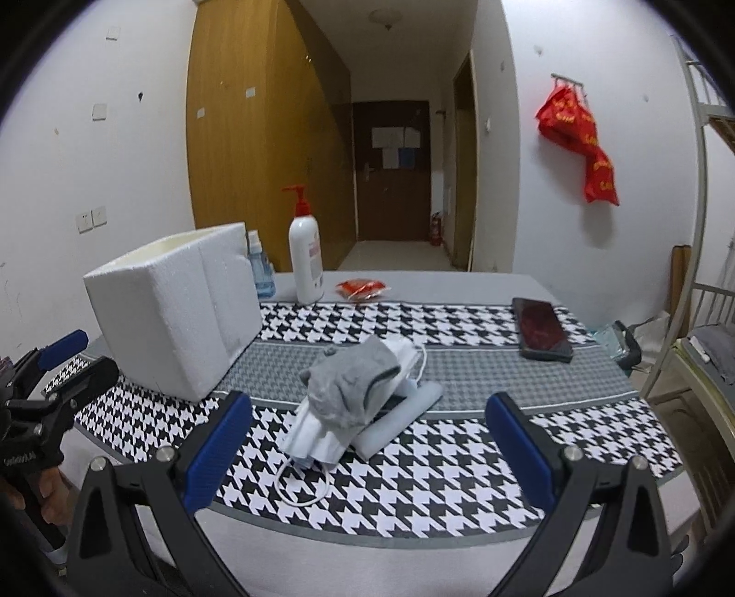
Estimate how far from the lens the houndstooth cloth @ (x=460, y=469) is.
Approx. 7.6 in.

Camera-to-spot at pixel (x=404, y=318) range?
Approx. 16.5 in.

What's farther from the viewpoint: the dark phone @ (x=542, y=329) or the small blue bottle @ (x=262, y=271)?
The small blue bottle.

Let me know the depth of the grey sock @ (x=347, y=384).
Approx. 8.1 in.

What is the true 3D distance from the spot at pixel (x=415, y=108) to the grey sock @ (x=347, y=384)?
Approx. 158.1 in.

